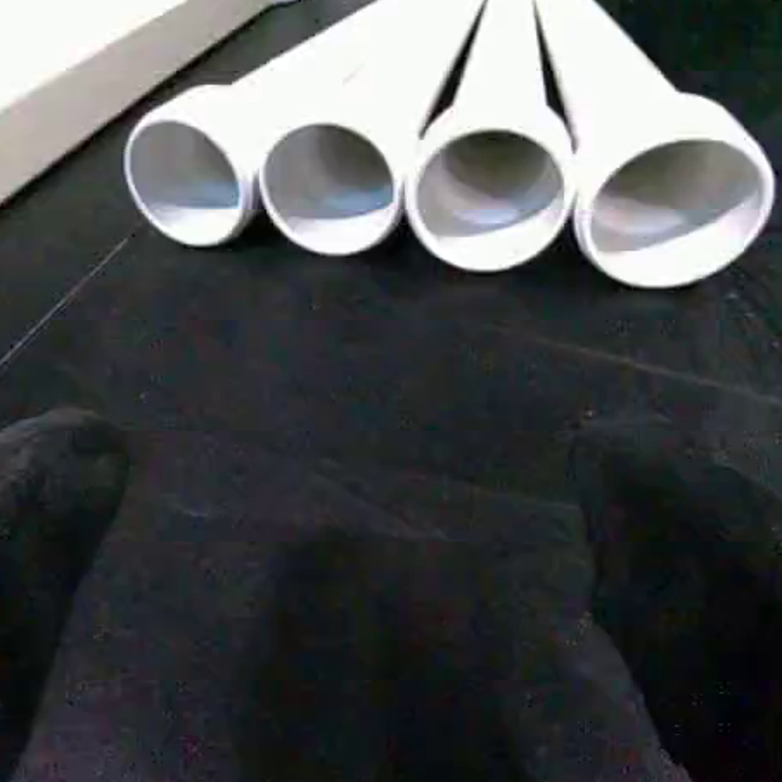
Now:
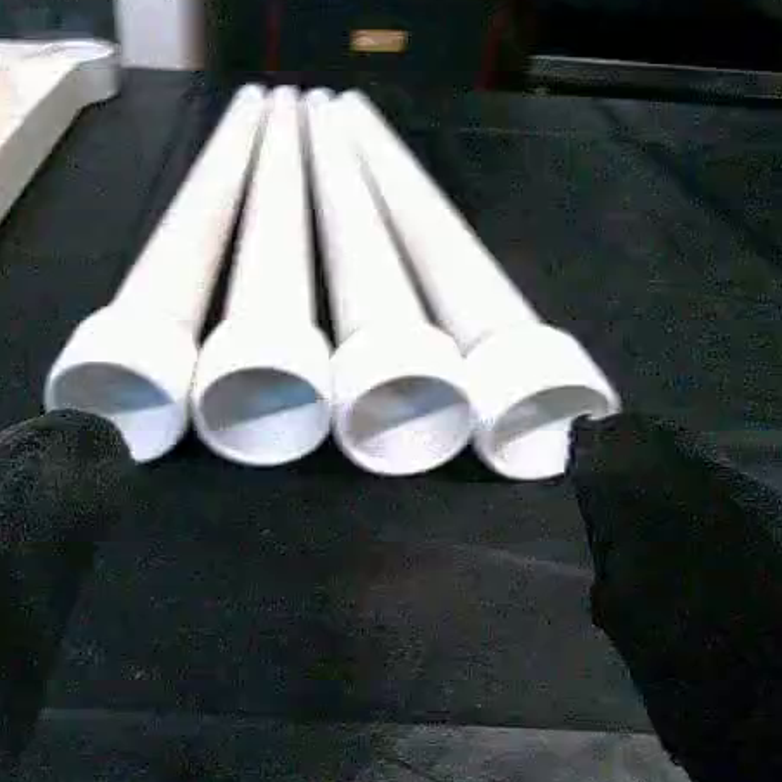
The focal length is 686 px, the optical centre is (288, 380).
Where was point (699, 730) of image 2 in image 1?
on the gripper
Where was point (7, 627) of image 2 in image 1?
on the gripper
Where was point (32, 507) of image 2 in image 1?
on the gripper
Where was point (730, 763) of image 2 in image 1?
on the gripper
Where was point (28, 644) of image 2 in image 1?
on the gripper
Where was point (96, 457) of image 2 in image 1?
on the gripper
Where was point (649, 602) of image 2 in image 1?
on the gripper
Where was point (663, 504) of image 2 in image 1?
on the gripper
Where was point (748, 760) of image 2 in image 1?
on the gripper
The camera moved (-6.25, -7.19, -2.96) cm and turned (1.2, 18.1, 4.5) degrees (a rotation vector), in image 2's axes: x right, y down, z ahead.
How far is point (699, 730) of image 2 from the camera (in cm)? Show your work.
Match in image 1: it moves with the camera, so can't triangulate
Depth by eye ≈ 7.0 cm
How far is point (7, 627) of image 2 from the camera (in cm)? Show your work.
Match in image 1: it moves with the camera, so can't triangulate
Depth by eye ≈ 7.0 cm
